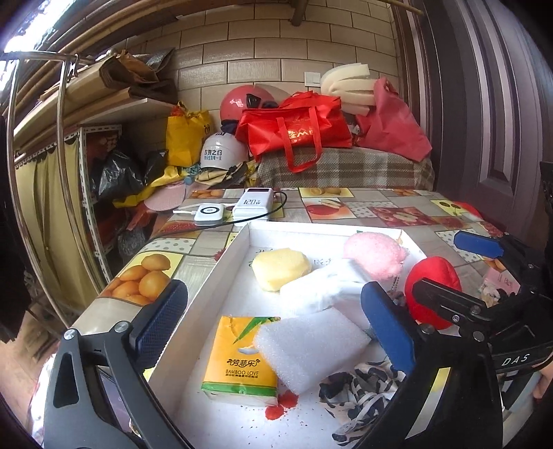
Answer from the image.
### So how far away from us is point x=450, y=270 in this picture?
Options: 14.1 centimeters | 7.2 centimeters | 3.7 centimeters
14.1 centimeters

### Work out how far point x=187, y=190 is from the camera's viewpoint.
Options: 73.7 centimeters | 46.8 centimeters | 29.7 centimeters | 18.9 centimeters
73.7 centimeters

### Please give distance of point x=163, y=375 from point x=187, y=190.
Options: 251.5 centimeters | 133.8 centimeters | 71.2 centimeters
71.2 centimeters

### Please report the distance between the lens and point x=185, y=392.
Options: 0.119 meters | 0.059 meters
0.119 meters

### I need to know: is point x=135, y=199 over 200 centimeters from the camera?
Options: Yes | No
No

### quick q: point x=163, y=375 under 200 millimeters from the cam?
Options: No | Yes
Yes

